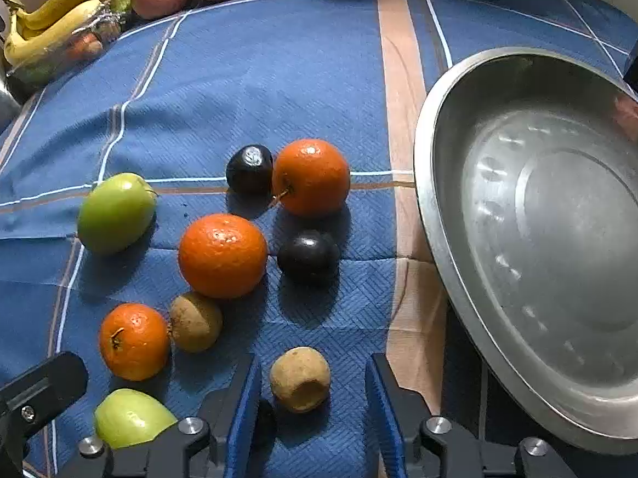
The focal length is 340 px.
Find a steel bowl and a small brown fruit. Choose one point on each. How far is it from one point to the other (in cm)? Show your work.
Steel bowl: pixel (569, 240), depth ≈ 14.0 cm
Small brown fruit: pixel (299, 378), depth ≈ 12.2 cm
Gap in the image plane ≈ 15.5 cm
Depth gap = 14.0 − 12.2 = 1.8 cm
Straight-line distance = √(gap in the image plane² + depth gap²) = √(15.5² + 1.8²) = 15.6 cm
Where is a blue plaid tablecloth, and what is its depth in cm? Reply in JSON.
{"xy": [301, 81], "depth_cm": 18.8}
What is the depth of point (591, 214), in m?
0.14
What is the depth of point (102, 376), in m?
0.16
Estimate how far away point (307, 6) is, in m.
0.22
